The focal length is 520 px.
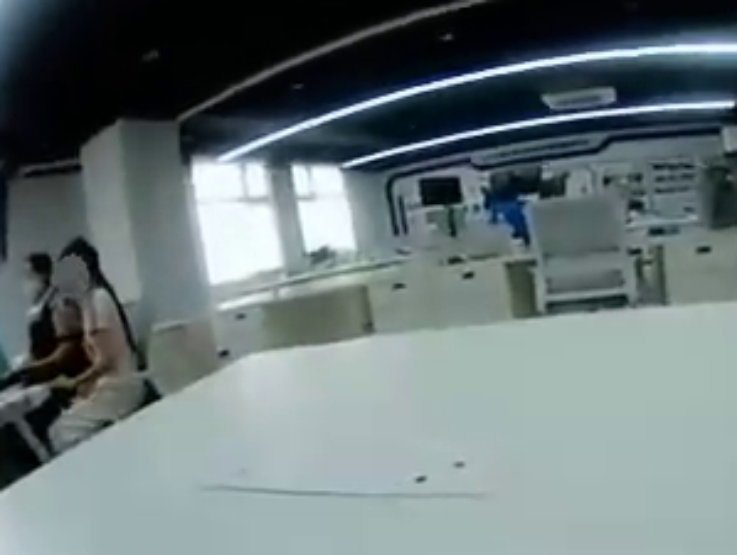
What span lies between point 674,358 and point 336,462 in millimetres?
381

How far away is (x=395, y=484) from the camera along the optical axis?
0.368 m

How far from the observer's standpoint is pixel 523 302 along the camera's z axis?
2490 mm

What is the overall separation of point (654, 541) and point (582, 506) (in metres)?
0.060

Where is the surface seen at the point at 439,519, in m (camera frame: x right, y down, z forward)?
(0.041, 0.153, 0.302)

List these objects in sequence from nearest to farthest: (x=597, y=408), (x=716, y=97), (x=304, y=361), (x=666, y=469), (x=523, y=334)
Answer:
(x=666, y=469) < (x=597, y=408) < (x=523, y=334) < (x=304, y=361) < (x=716, y=97)

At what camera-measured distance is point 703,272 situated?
1951 mm

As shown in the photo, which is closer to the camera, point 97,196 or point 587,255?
point 587,255

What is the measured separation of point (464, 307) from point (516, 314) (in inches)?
10.09

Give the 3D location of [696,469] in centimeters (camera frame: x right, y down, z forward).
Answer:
(20.8, 12.1, 26.7)

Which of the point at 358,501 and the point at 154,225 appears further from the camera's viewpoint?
the point at 154,225

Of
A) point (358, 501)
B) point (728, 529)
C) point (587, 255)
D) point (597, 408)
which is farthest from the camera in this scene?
point (587, 255)

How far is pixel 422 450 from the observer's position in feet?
1.388

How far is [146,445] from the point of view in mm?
649

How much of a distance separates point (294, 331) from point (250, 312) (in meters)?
0.314

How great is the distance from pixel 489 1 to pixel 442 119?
2172 mm

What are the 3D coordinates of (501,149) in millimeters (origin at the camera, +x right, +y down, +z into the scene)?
(1410, -1470, 5572)

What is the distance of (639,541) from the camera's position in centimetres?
21.8

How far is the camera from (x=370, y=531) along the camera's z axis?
308mm

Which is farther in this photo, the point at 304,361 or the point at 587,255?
the point at 587,255

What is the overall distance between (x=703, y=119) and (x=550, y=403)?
19.140 ft

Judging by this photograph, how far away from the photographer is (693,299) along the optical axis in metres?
1.991

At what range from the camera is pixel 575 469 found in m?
0.318
